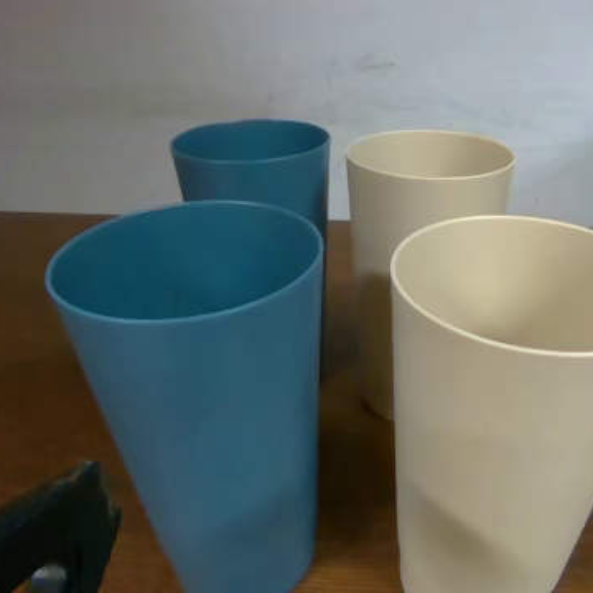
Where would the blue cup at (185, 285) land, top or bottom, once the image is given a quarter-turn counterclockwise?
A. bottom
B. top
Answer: A
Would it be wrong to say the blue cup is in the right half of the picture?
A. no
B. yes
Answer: B
